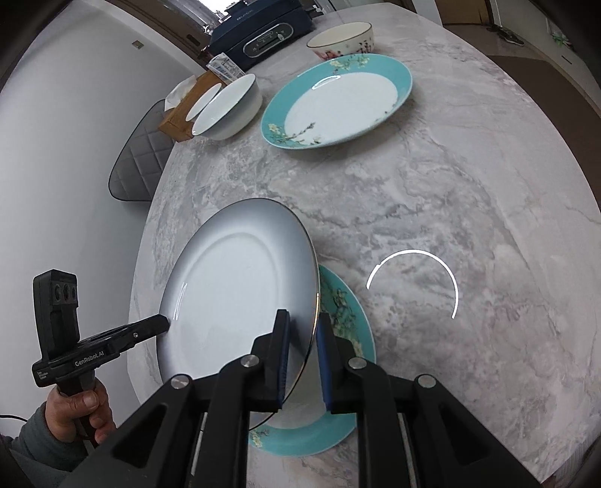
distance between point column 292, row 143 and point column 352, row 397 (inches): 10.4
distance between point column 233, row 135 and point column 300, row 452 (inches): 18.7
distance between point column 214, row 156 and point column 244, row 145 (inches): 3.4
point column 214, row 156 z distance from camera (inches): 15.2
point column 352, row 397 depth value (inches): 2.6
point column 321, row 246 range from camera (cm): 21.2
